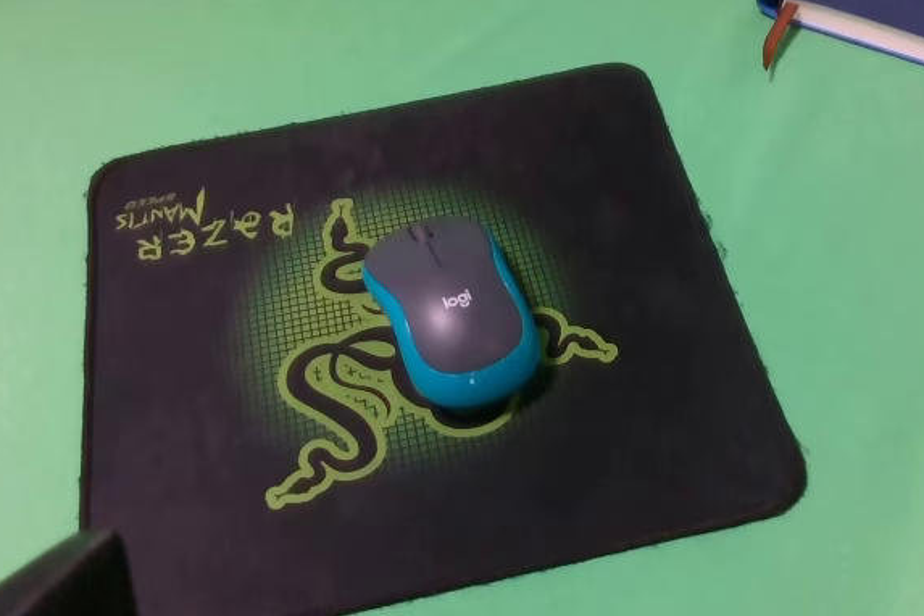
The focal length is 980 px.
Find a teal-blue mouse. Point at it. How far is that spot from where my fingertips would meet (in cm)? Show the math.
Where the fingertips would meet: pixel (528, 589), depth ~ 12.4 cm
Teal-blue mouse: pixel (449, 310), depth ~ 36.2 cm
Ahead = object depth - fingertip depth = 36.2 - 12.4 = 23.8 cm
Right of the fingertips ~ -2.3 cm
Down from the fingertips ~ -4.5 cm
Total distance = sqrt(ahead**2 + right**2 + down**2) = sqrt(23.8**2 + (-2.3)**2 + (-4.5)**2) = 24.3 cm
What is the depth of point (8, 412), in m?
0.40
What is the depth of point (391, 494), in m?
0.36
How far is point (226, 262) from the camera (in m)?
0.43
